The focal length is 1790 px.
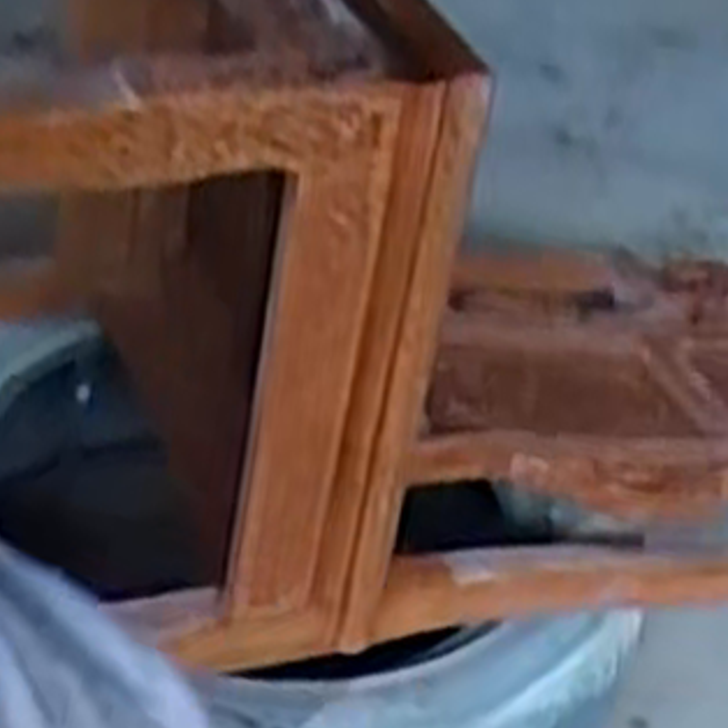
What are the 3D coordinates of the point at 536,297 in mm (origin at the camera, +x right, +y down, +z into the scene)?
(141, -54, 1481)

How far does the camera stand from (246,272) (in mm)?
1256

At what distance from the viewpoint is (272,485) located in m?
1.072

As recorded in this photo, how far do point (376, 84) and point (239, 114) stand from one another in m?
0.071

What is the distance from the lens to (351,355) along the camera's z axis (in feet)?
3.324

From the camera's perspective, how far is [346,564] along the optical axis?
108.8 cm

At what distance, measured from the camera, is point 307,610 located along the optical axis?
1.103 meters

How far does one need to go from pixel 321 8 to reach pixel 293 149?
0.320ft

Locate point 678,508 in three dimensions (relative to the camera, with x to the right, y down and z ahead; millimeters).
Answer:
(236, 110, 1361)

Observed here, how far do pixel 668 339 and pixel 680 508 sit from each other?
0.534 feet

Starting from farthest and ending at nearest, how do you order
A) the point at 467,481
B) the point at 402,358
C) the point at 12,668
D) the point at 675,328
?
the point at 675,328 → the point at 467,481 → the point at 402,358 → the point at 12,668

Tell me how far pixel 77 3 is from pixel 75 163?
1.598ft

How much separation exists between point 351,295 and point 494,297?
47.7 cm

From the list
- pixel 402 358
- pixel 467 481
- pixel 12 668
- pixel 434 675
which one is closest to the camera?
pixel 12 668

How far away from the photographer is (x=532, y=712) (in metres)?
1.158

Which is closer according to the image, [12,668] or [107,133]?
[12,668]

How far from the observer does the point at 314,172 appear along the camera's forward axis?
916 millimetres

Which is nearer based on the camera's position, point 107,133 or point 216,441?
point 107,133

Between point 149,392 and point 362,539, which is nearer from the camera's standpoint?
point 362,539

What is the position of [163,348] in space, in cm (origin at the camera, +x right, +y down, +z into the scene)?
(-15.1, -1.1, 134.5)

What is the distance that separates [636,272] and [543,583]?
46.7cm

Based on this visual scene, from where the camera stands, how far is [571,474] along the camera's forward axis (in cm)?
129.9

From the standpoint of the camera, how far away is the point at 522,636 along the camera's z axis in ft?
3.798
